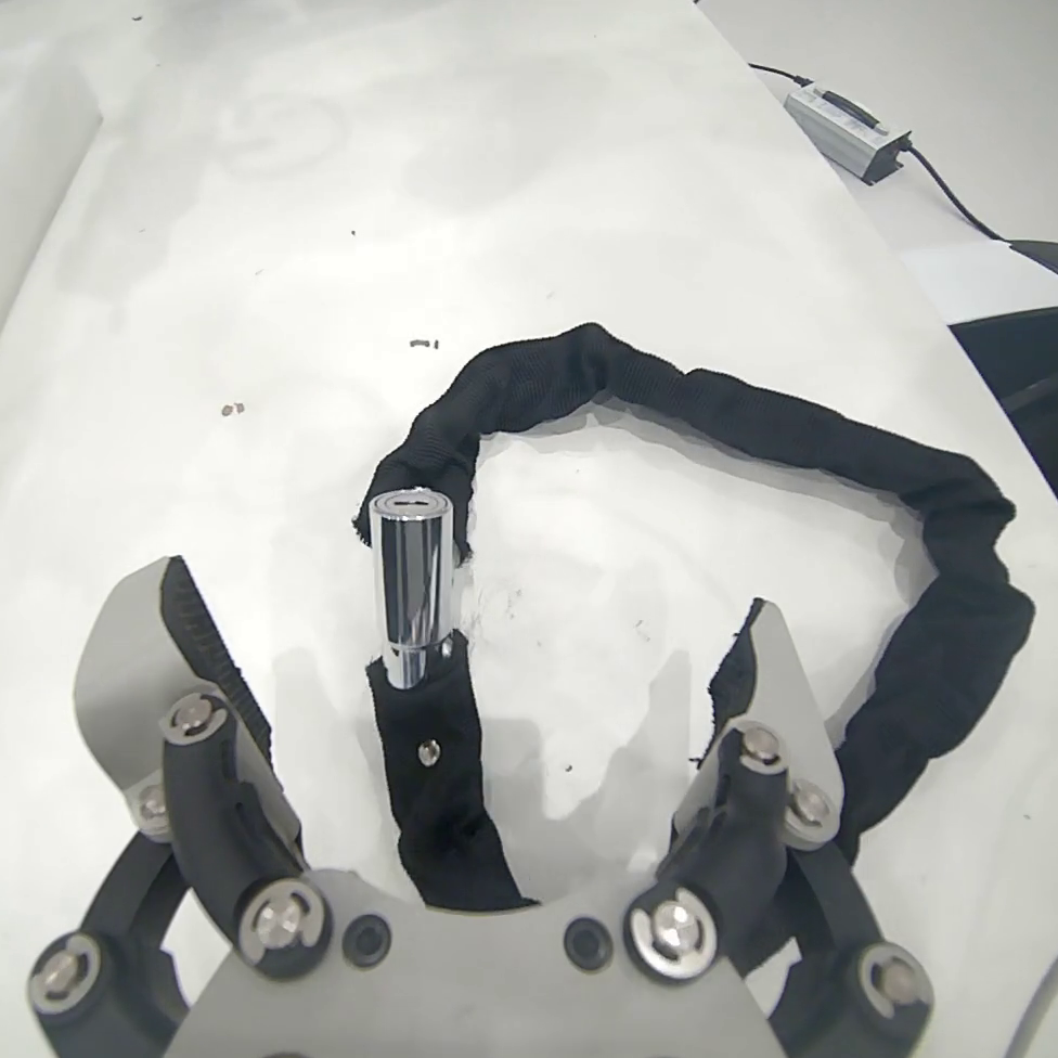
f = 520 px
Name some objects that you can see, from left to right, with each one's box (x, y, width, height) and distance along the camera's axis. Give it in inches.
- black chain bike lock: [353, 324, 680, 587]; 5.2 in
- silver power adapter: [784, 83, 127, 101]; 41.3 in

